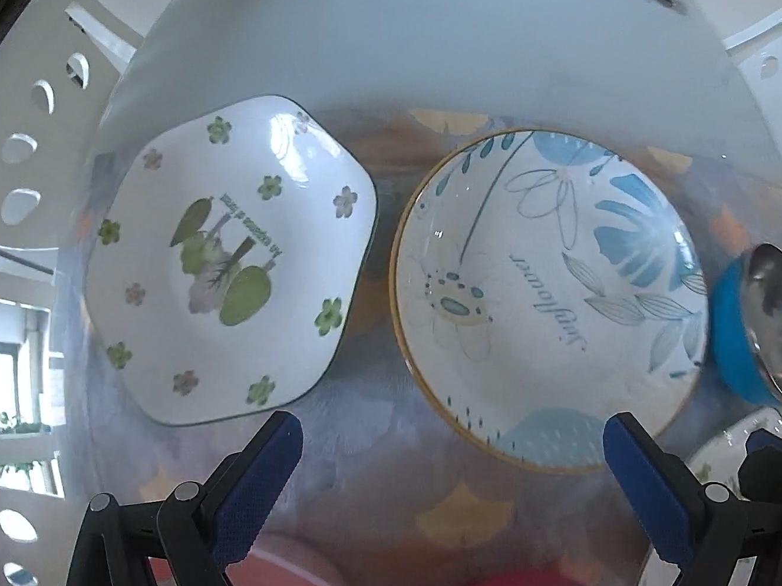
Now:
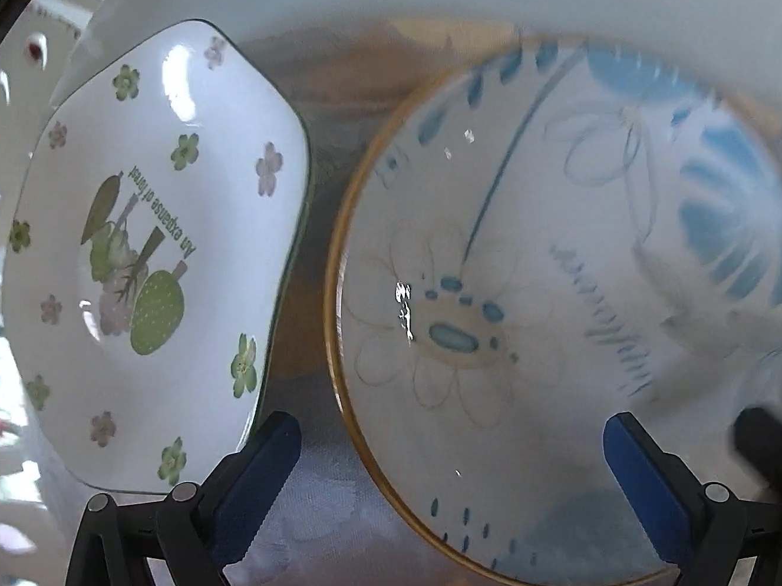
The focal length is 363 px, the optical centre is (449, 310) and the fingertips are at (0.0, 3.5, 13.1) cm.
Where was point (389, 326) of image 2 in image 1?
[419, 296]
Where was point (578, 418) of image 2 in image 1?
[534, 357]
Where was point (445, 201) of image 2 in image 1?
[448, 228]
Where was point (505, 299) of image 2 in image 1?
[484, 285]
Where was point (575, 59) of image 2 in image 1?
[526, 139]
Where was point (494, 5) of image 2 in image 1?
[475, 100]
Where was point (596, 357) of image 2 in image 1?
[542, 320]
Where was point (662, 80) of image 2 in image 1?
[582, 150]
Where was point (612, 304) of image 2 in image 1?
[549, 288]
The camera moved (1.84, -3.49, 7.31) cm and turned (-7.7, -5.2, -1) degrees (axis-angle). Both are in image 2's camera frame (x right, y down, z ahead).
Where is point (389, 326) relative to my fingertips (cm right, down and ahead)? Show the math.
Same point in image 1: (419, 296)
Lens distortion: small
With the camera's turn undone = (419, 296) rotated by (7.7, 5.2, 1) degrees = (453, 246)
Shift in y = 246 - 326 = -80 px
Pixels from centre = 246 - 310 = -64 px
Depth = (focal length × move down - pixels from centre × move ahead) / shift = (363 × (-3.49) - (-64) × 7.31) / (-80) = (-1266.87 - (-467.84)) / (-80) = -799.03 / (-80) = 10.0 cm
Right of the camera = (x - centre x) × depth / focal length = (389 - 449) × 10.0 / 363 = -1.7 cm
Down from the camera = (y - centre y) × depth / focal length = (326 - 310) × 10.0 / 363 = 0.4 cm
Offset = (right, down, depth) - fingertips = (-1.7, 0.4, 10.0) - (0.0, 3.5, 13.1) = (-1.7, -3.1, -3.1) cm
Between the fingers? no
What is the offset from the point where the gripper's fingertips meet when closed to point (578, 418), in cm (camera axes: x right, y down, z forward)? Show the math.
Same point in image 1: (534, 357)
Lens distortion: small
With the camera's turn undone = (534, 357) rotated by (7.7, 5.2, 1) degrees = (568, 310)
Shift in y = 310 - 418 = -108 px
Pixels from centre = 310 - 310 = 0 px
Depth = (focal length × move down - pixels from centre × move ahead) / shift = (363 × (-3.49) - 0 × 7.31) / (-108) = (-1266.87 - 0) / (-108) = -1266.87 / (-108) = 11.7 cm
Right of the camera ≈ 4.5 cm
Down from the camera ≈ 3.8 cm
Offset = (right, down, depth) - fingertips = (4.5, 3.8, 11.7) - (0.0, 3.5, 13.1) = (4.5, 0.3, -1.4) cm
Between the fingers? maybe
